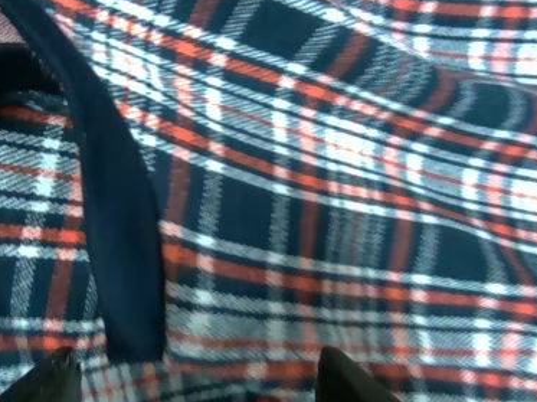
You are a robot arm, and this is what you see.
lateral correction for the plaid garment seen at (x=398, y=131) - Right
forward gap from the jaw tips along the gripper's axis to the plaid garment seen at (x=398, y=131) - 108 millimeters
